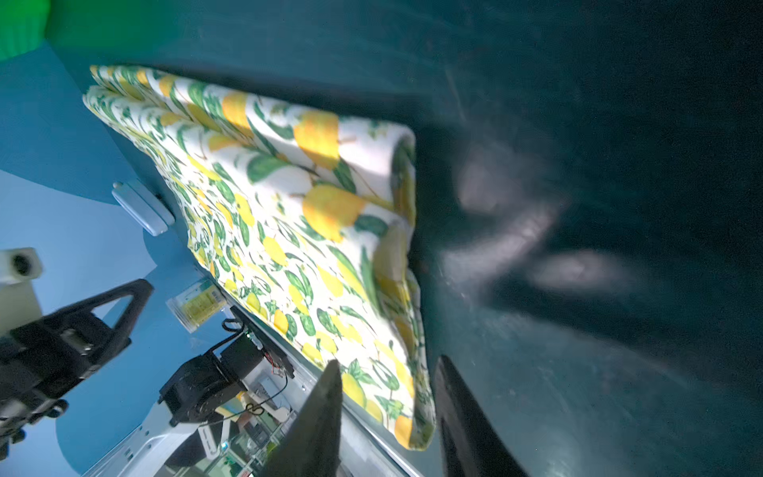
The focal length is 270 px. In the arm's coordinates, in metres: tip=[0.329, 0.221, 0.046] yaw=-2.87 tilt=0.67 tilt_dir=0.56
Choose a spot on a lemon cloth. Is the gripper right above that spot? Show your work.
Lemon cloth: pixel (292, 181)
Going straight down, the gripper lands at: (421, 326)
Offset right in the image ≈ -0.054 m
Offset up in the image ≈ 0.050 m
Image right, in the arm's axes = (cos(yaw), sin(yaw)) = (cos(-2.87), sin(-2.87)) = (-0.963, -0.268)
Image up, in the arm's axes = (-sin(yaw), cos(yaw)) = (0.268, -0.963)
Move = offset right * image right + offset up * image up = -0.054 * (-0.963, -0.268) + 0.050 * (0.268, -0.963) = (0.065, -0.034) m
New position = tip + move = (0.329, 0.221) + (0.065, -0.034) = (0.394, 0.187) m
Length of the move = sqrt(0.065^2 + (-0.034)^2) = 0.073 m
Lined up (within 0.02 m)? 0.073 >= 0.02, so no
